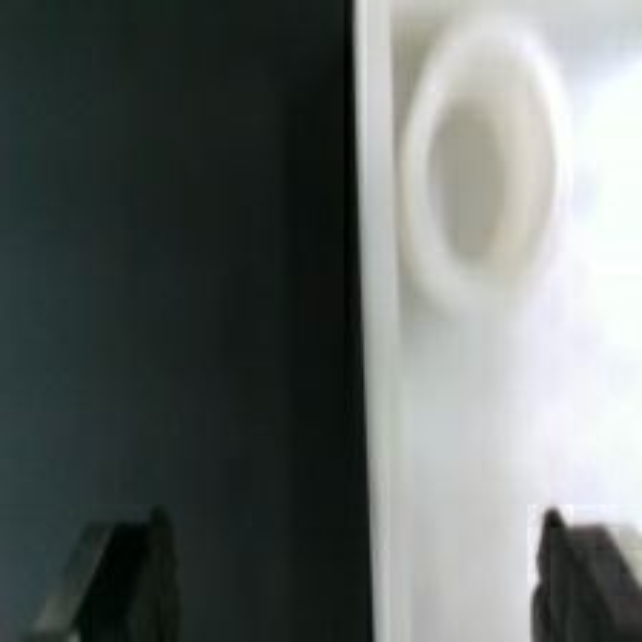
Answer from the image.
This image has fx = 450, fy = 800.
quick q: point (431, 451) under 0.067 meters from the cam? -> no
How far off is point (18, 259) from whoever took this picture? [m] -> 0.139 meters
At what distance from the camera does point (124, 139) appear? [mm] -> 137 millimeters
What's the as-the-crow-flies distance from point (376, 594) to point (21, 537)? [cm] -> 11.1 centimeters
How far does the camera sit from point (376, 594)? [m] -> 0.139 meters
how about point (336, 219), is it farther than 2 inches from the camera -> yes
